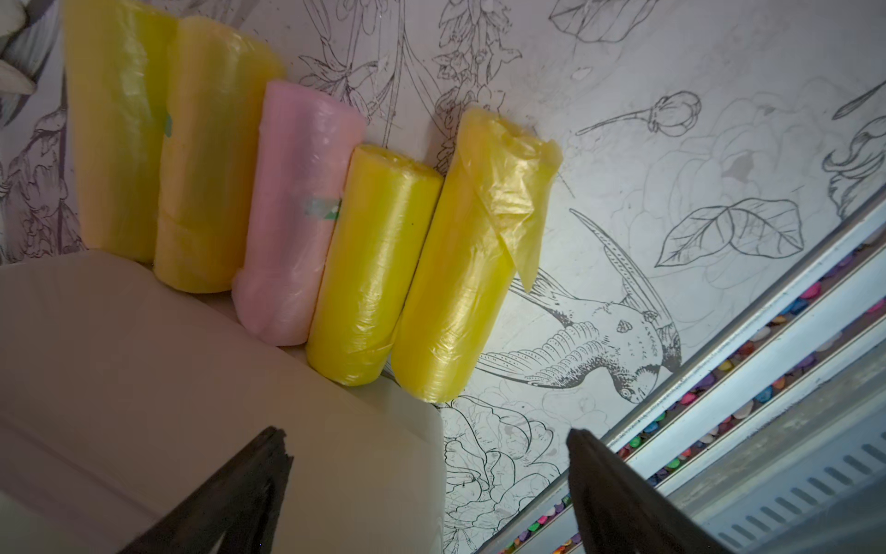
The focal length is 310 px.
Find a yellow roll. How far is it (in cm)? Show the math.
Pixel: (487, 225)
Edges: (424, 246), (534, 280)
Size in pixels = sqrt((534 - 424)^2 + (280 - 246)^2) = 115 px
Real size: about 5.6 cm
Depth = focal length * real size / size in pixels = 310 * 5.6 / 115 = 15.1 cm
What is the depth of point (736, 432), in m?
0.198
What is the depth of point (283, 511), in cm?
12.7
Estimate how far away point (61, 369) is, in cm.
13.1
